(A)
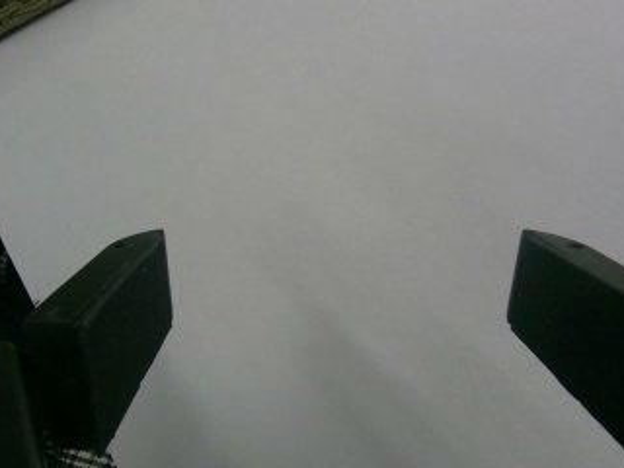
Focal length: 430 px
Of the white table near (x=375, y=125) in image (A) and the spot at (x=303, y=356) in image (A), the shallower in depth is the spot at (x=303, y=356) in image (A).
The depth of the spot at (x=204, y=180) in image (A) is 23.2 cm.
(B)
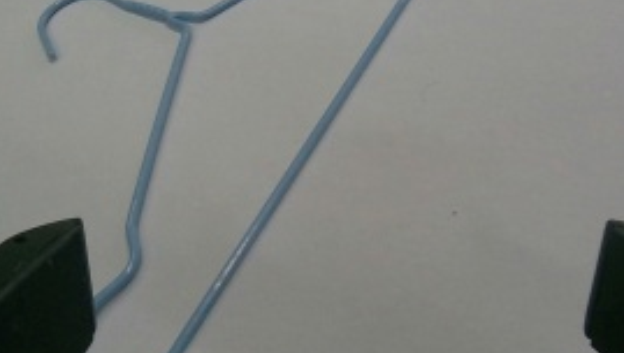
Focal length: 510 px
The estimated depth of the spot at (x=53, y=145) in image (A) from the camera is 26.1 cm.
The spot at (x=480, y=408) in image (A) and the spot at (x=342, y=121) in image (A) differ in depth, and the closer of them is the spot at (x=480, y=408) in image (A).
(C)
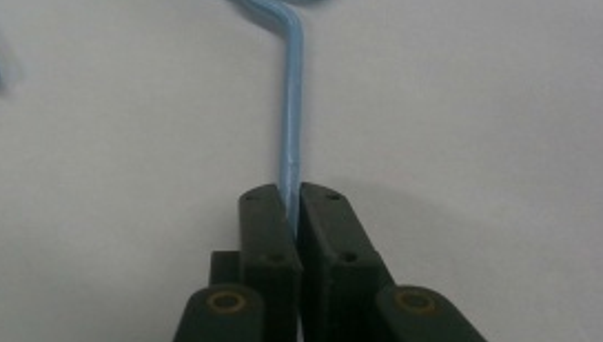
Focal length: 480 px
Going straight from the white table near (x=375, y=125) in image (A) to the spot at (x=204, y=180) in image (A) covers 9.9 cm.
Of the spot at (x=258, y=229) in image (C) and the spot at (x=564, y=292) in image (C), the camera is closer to the spot at (x=258, y=229) in image (C).
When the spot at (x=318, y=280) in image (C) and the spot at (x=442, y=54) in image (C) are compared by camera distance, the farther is the spot at (x=442, y=54) in image (C).
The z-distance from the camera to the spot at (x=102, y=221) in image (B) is 21.4 cm.
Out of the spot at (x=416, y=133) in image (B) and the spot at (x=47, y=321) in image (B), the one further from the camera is the spot at (x=416, y=133) in image (B).
